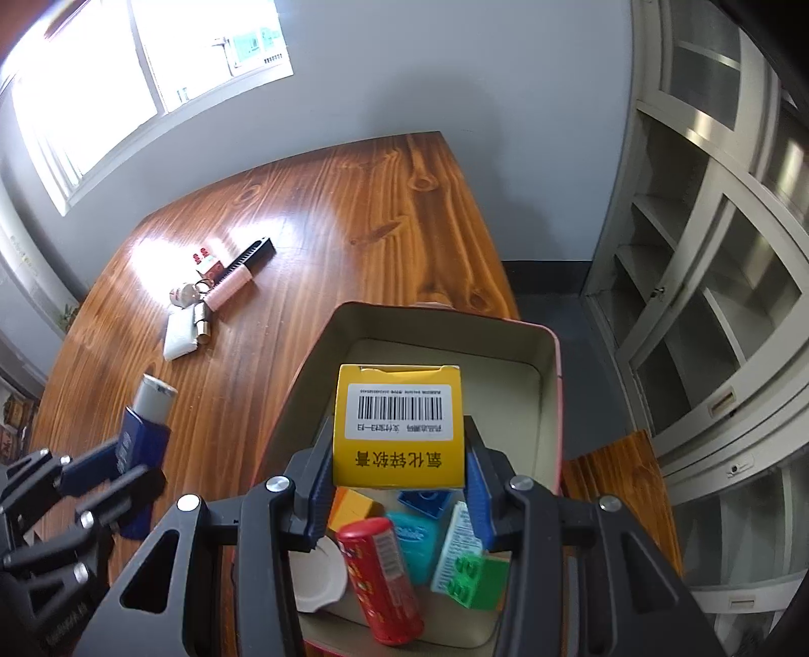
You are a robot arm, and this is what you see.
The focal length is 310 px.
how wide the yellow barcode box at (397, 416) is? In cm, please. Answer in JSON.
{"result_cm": 4.2}
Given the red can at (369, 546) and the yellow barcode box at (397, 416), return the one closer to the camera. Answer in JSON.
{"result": "yellow barcode box"}
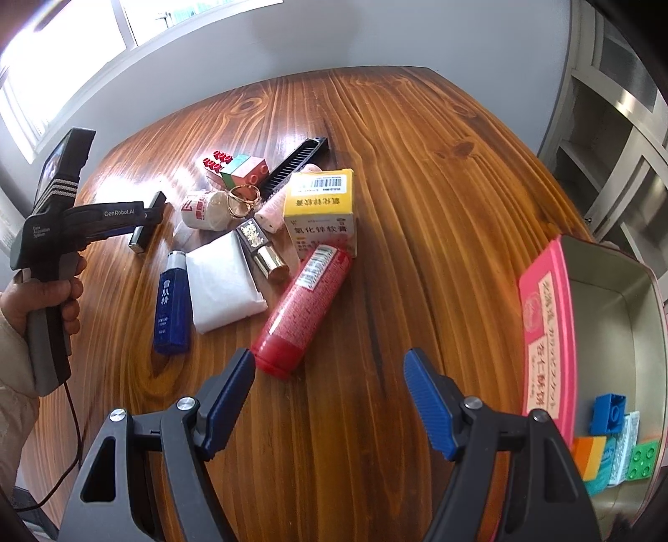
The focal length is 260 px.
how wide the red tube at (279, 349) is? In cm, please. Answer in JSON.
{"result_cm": 2.7}
